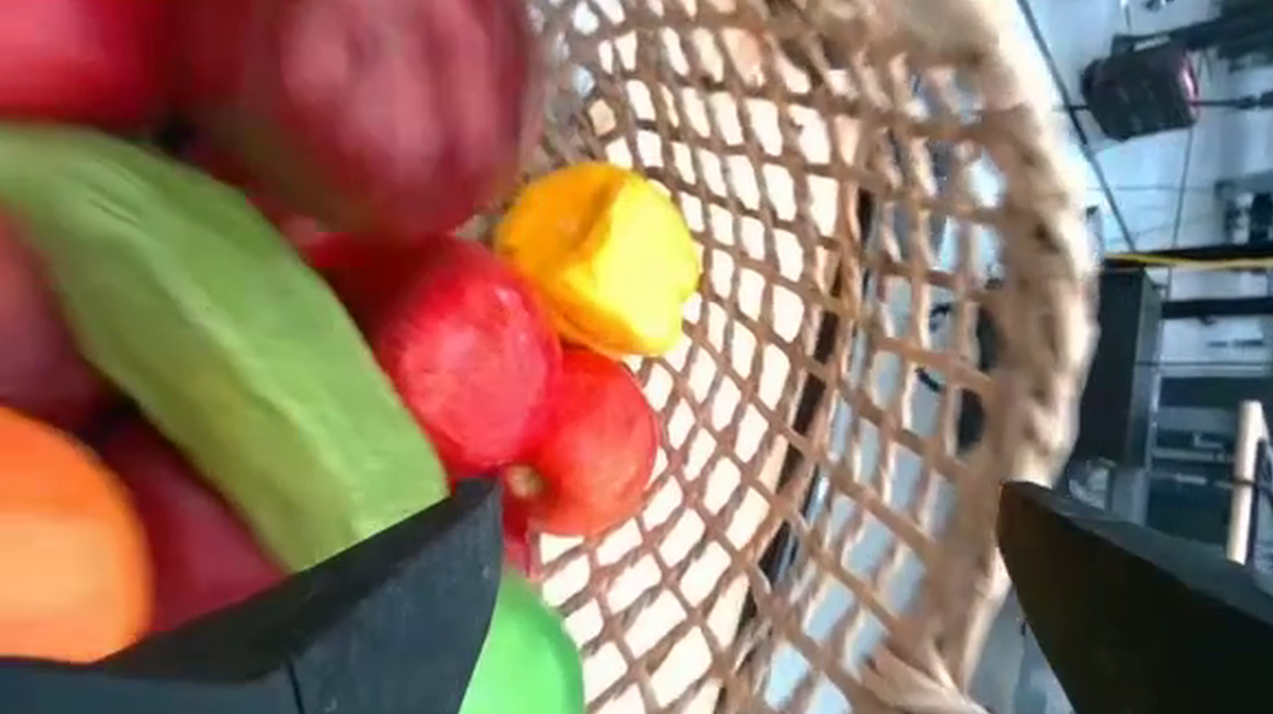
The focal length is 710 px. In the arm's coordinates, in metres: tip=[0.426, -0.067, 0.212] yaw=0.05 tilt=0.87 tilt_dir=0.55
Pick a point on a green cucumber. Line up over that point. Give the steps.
Green cucumber: pixel (209, 316)
Where the gripper would land: (434, 458)
Error right in the picture ≈ -0.051 m
Error up in the picture ≈ 0.033 m
Picture right, in the arm's axes = (cos(yaw), sin(yaw)) = (cos(0.05), sin(0.05)) = (0.999, 0.050)
Picture up, in the arm's axes = (-sin(yaw), cos(yaw)) = (-0.050, 0.999)
Move = error right * picture right + error up * picture up = -0.051 * (0.999, 0.050) + 0.033 * (-0.050, 0.999) = (-0.053, 0.030) m
Target = tip + move = (0.426, -0.067) + (-0.053, 0.030) = (0.373, -0.037) m
Length of the move = sqrt((-0.053)^2 + 0.030^2) = 0.061 m
Already lined up (within 0.02 m)? 0.061 >= 0.02, so no
